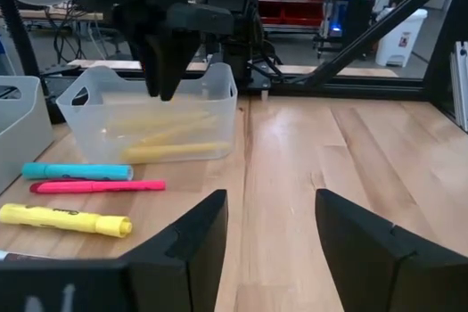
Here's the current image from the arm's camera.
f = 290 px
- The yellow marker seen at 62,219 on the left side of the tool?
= Yes
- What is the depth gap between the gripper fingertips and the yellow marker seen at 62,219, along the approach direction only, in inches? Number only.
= 4.8
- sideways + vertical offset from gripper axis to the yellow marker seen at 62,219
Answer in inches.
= left 6.9 / down 3.4
